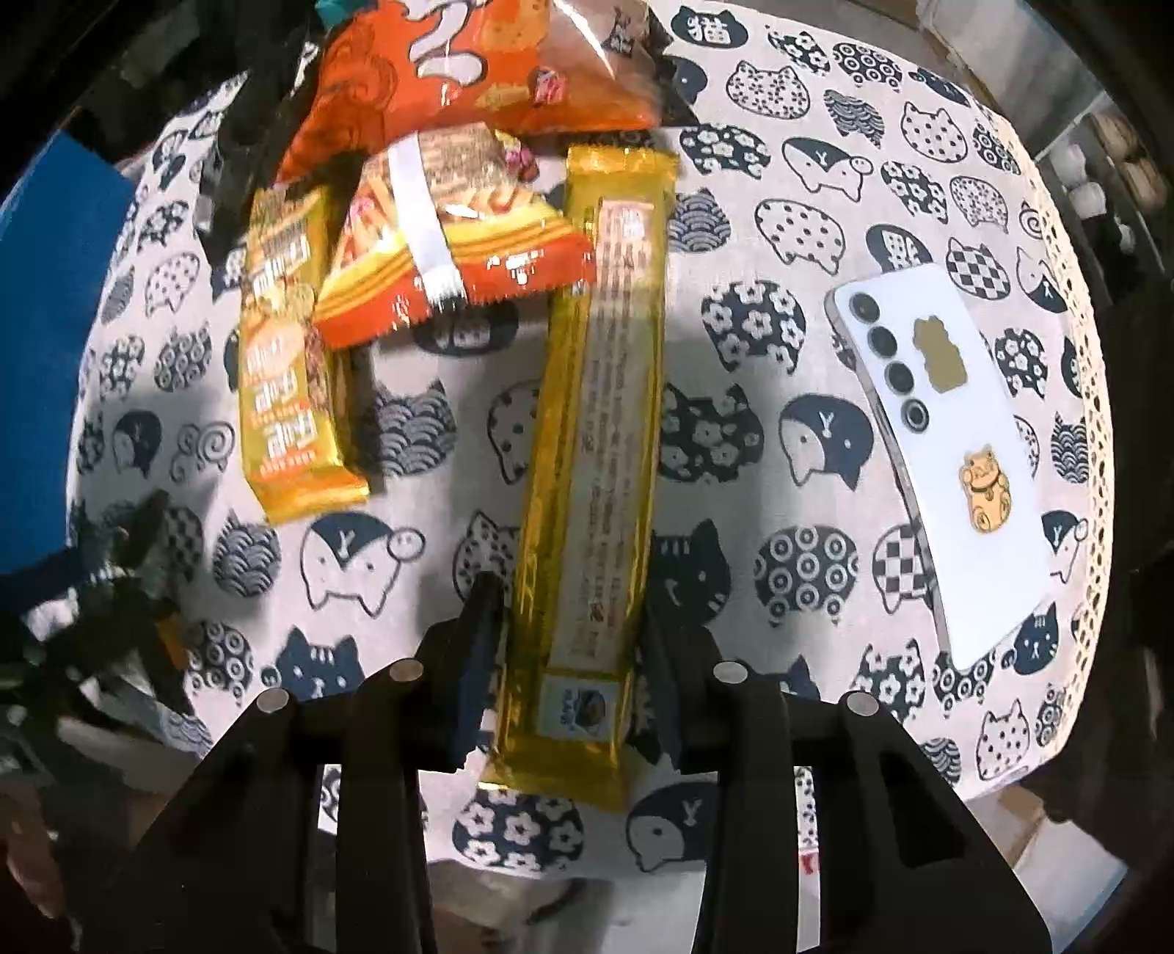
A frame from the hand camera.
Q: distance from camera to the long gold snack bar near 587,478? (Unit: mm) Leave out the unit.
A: 110
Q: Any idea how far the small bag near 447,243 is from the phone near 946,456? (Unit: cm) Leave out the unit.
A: 18
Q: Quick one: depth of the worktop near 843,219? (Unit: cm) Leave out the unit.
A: 15
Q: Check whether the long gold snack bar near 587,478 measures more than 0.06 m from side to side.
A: no
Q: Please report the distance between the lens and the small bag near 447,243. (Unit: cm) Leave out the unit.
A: 11
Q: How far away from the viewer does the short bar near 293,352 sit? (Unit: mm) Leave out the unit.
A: 125
